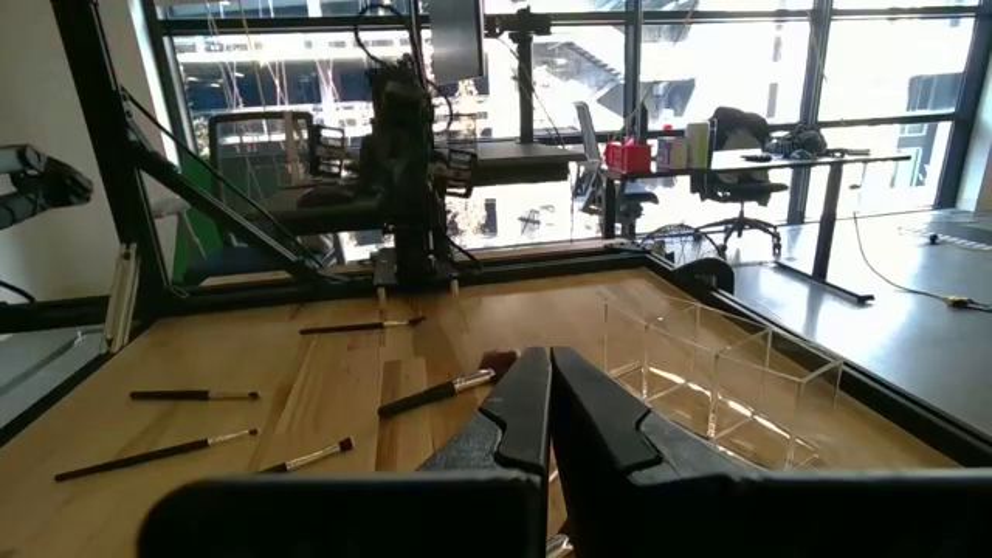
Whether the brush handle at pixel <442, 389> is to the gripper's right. Nope
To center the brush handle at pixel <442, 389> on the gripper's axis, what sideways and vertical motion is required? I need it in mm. In the end effector's frame, pointing the fingers straight at the brush handle at pixel <442, 389> calls for a shift of 70mm to the left and 203mm down.
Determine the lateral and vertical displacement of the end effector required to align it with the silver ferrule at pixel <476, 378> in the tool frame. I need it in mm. The in-plane displacement from the gripper axis to the silver ferrule at pixel <476, 378> amounts to 39mm to the left and 206mm down.
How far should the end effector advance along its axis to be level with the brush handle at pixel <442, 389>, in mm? Approx. 305mm.
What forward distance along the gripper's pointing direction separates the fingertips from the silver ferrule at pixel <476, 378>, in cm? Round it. 33cm or so.
